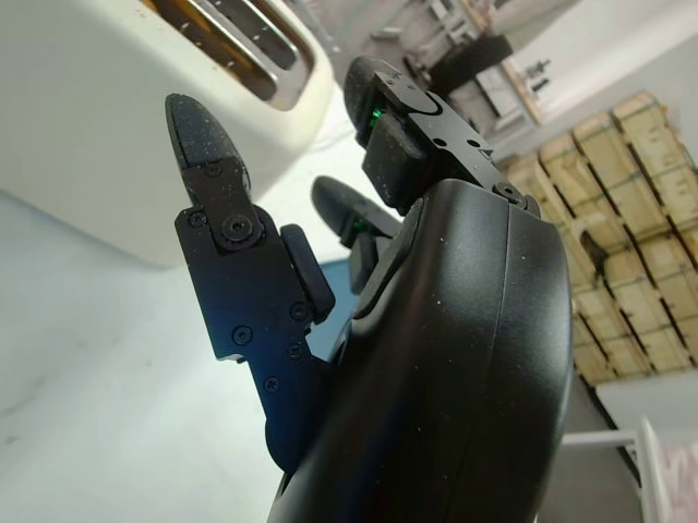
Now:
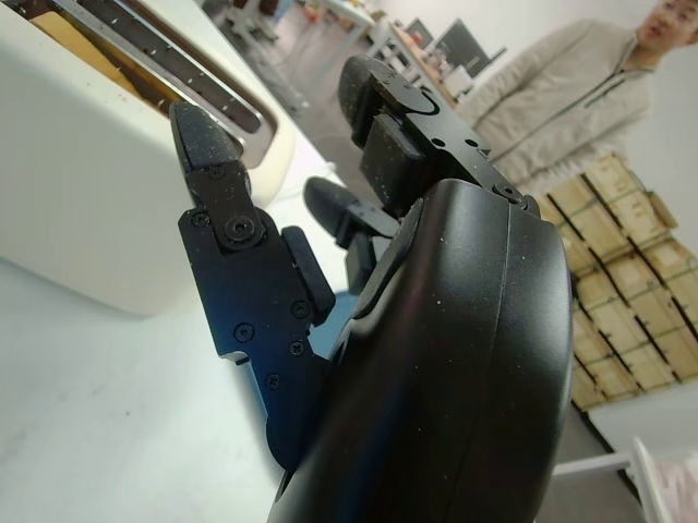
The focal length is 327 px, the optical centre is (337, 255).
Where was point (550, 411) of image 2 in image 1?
on the gripper
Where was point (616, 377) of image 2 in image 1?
[631, 356]
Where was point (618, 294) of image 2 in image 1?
[647, 275]
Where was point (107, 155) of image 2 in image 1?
[121, 85]
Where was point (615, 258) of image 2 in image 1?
[650, 237]
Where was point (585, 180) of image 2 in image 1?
[630, 150]
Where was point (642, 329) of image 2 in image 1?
[666, 312]
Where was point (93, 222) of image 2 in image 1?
[109, 165]
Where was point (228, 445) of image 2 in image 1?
[247, 400]
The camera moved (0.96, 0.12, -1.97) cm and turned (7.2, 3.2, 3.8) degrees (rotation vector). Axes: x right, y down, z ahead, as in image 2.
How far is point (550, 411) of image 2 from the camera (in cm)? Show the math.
Match in image 1: it moves with the camera, so can't triangulate
Depth by eye ≈ 5.3 cm
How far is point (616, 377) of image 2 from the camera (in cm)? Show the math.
Match in image 1: (631, 356)
Lens distortion: small
Without the rotation = (631, 356) rotated by (-7.2, -3.2, -3.8) degrees = (618, 377)
Disparity in x = 618 - 616 = 2 px, too small to triangulate
Depth by eye ≈ 303.4 cm
